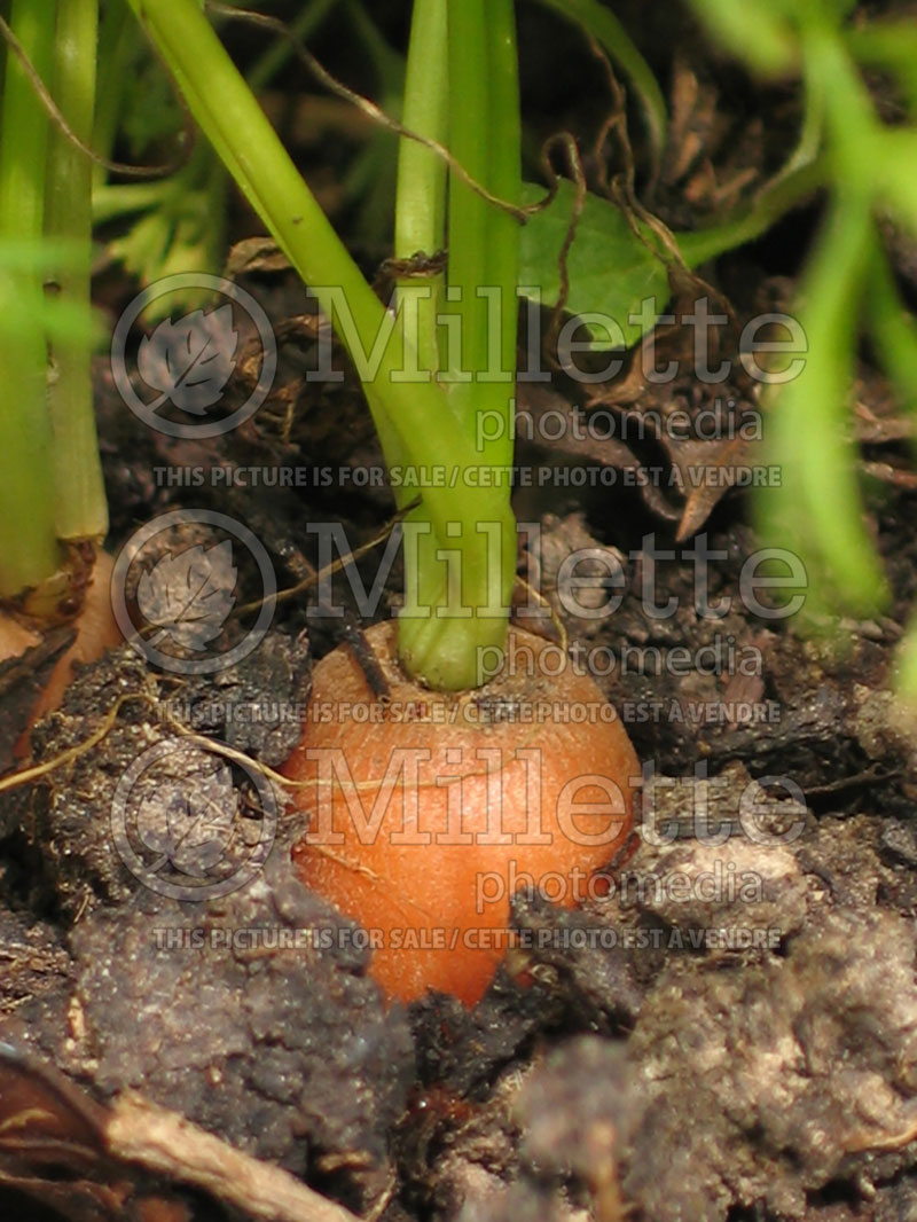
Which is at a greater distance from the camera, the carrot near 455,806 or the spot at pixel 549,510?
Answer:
The spot at pixel 549,510.
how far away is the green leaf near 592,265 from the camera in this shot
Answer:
0.186 m.
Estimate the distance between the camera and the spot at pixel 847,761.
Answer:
0.178 m.
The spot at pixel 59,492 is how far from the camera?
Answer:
0.177 m.
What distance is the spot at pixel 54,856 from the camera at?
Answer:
0.169 m.
